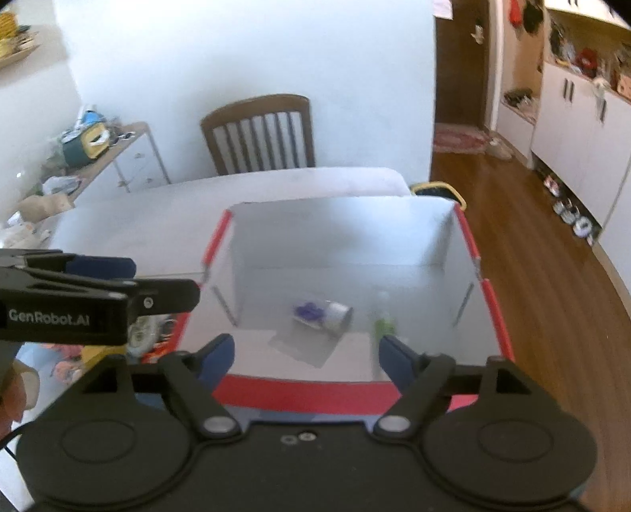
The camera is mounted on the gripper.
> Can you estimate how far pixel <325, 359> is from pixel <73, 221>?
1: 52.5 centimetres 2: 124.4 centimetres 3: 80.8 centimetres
3
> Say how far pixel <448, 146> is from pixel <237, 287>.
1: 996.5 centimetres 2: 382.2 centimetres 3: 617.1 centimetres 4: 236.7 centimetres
4
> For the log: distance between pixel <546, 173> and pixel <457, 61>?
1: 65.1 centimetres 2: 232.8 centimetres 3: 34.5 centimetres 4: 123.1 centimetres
4
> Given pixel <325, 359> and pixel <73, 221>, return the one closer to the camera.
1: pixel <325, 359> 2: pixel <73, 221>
1
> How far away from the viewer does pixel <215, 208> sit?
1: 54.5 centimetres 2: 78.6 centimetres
1
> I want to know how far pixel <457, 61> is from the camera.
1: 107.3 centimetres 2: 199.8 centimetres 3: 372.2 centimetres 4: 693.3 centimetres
2
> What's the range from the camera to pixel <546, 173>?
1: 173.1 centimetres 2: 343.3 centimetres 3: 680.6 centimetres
1
